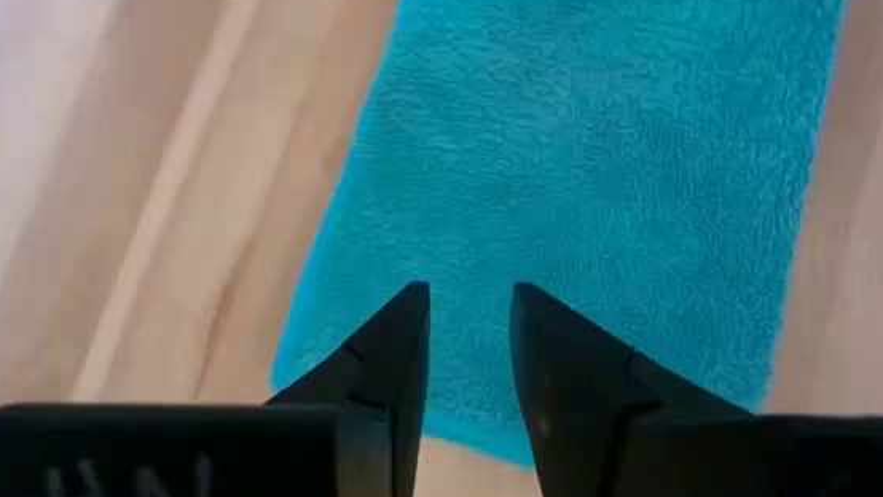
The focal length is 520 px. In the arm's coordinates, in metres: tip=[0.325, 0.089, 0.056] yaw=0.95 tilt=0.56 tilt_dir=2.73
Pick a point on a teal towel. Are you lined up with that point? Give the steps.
Teal towel: at (579, 161)
Where the gripper would land: (477, 314)
Error right in the picture ~ 0.035 m
Error up in the picture ~ 0.049 m
Picture right, in the arm's axes = (cos(yaw), sin(yaw)) = (cos(0.95), sin(0.95)) = (0.582, 0.813)
Picture up, in the arm's axes = (-sin(yaw), cos(yaw)) = (-0.813, 0.582)
Move = error right * picture right + error up * picture up = 0.035 * (0.582, 0.813) + 0.049 * (-0.813, 0.582) = (-0.019, 0.057) m
New position = tip + move = (0.325, 0.089) + (-0.019, 0.057) = (0.306, 0.146) m
Length of the move = sqrt((-0.019)**2 + 0.057**2) = 0.060 m
Lined up (within 0.02 m)? 0.060 >= 0.02, so no
